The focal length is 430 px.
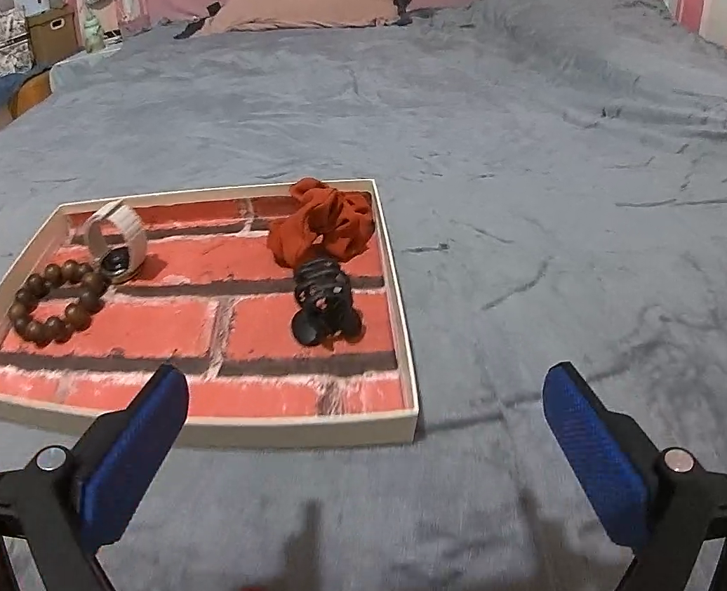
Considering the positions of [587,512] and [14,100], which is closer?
[587,512]

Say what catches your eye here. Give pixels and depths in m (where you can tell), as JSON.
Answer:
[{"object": "orange-red scrunchie", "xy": [323, 226], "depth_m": 0.321}, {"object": "white-strapped watch", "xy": [116, 236]}, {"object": "brown bead bracelet", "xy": [57, 303]}, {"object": "shallow tray", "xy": [194, 429]}, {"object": "grey bedspread", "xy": [608, 194], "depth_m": 0.412}]

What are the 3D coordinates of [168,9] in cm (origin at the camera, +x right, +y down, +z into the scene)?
(-82.7, -116.9, 138.6)

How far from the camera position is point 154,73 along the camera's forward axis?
0.819 m

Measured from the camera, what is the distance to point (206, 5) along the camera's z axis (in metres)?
1.385

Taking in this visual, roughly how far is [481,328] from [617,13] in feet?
4.171

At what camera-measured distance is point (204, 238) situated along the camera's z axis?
0.372 meters

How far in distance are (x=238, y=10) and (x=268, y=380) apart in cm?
152.1

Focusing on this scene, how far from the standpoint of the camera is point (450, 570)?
0.179m

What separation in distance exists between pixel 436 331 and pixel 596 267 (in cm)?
15.9

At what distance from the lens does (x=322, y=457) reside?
0.749ft

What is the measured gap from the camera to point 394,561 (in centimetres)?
18.5

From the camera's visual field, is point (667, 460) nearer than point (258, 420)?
Yes

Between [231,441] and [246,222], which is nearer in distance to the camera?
[231,441]

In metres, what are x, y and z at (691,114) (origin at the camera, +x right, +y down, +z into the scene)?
(0.446, -0.228, 0.422)

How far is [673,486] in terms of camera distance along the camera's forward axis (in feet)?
0.190

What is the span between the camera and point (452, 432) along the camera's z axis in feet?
0.785

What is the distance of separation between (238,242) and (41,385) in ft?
0.685
